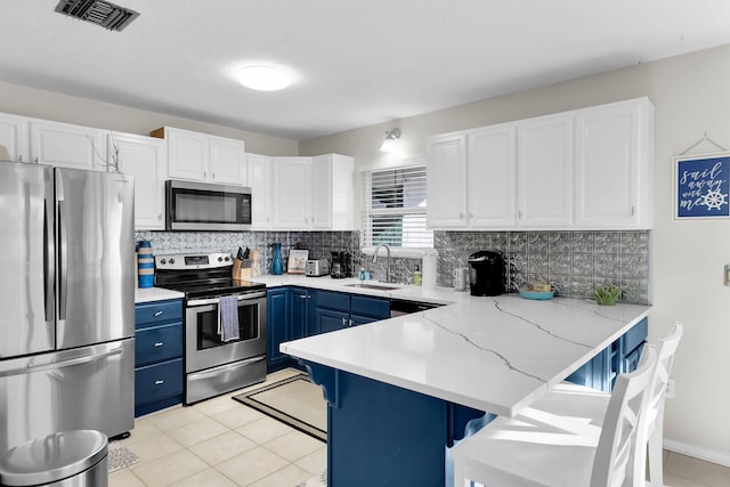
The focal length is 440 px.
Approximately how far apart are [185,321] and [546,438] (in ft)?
9.19

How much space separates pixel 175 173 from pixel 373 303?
2020mm

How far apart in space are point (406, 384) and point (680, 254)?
228 centimetres

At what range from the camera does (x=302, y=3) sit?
2.13 m

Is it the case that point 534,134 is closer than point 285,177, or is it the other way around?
point 534,134

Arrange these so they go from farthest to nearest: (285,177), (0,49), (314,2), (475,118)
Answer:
1. (285,177)
2. (475,118)
3. (0,49)
4. (314,2)

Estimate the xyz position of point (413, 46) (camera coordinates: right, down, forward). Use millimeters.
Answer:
(288, -1172, 2611)

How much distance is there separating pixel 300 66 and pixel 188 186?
1551 millimetres

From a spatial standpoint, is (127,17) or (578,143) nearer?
(127,17)

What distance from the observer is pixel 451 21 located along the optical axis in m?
2.31

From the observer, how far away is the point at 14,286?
95.7 inches

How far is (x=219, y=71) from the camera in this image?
3004mm

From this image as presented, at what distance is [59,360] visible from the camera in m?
2.60

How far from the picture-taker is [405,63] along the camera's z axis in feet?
9.42

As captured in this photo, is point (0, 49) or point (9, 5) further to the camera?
point (0, 49)

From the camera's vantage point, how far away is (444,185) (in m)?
3.45

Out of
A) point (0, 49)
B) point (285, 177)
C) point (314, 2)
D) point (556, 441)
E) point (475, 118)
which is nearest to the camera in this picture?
point (556, 441)

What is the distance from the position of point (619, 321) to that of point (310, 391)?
8.06 ft

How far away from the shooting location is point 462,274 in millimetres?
3551

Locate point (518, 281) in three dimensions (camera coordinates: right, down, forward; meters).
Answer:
(1.19, 0.29, 3.40)

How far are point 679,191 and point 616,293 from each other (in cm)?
73

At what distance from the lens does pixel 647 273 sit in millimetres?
2840

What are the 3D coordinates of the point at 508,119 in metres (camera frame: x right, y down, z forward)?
(1.13, -0.98, 3.46)
